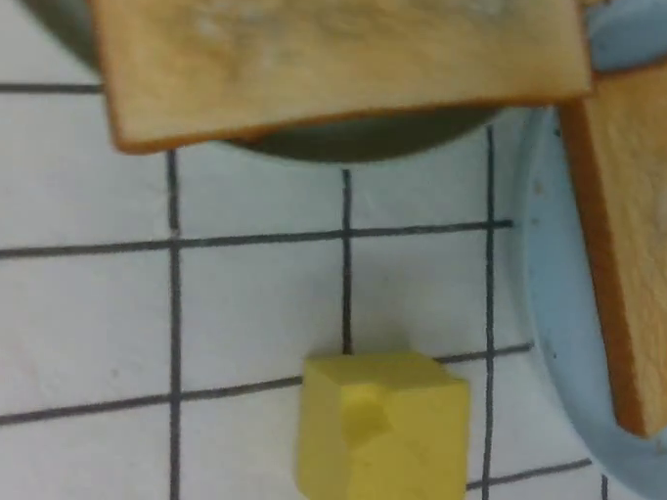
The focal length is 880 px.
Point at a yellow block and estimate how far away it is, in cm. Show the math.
Position in the image: (382, 425)
Opposite edges: (299, 426), (467, 426)
Size in the image = 467 - 299 = 168 px
Actual size ≈ 4.6 cm
Depth = focal length · actual size / size in the image = 880 · 4.6 / 168 = 24.1 cm
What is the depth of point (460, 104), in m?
0.205
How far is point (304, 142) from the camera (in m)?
0.226
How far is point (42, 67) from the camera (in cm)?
21.0
